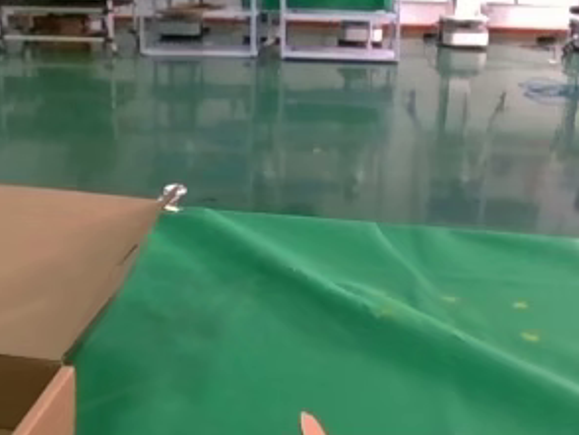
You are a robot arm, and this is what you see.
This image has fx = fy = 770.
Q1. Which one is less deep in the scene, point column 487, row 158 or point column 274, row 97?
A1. point column 487, row 158

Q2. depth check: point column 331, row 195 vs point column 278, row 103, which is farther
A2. point column 278, row 103

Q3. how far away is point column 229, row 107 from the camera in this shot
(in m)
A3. 3.86m

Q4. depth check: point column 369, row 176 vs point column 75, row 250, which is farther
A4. point column 369, row 176

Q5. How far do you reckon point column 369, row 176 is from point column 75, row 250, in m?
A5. 2.48m

